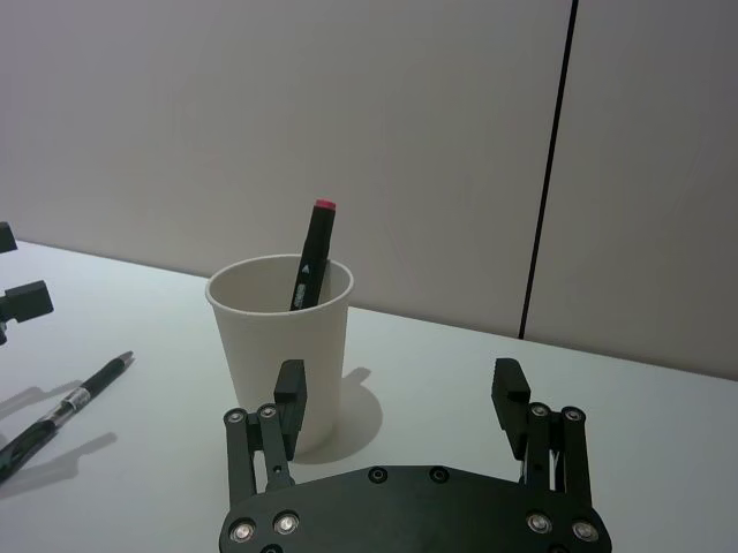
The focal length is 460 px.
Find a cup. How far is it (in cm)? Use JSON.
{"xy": [249, 293], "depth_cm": 30.4}
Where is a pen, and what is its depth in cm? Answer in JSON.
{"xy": [96, 386], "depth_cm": 34.4}
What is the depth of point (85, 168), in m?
0.561
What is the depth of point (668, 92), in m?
0.323
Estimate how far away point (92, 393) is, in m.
0.340
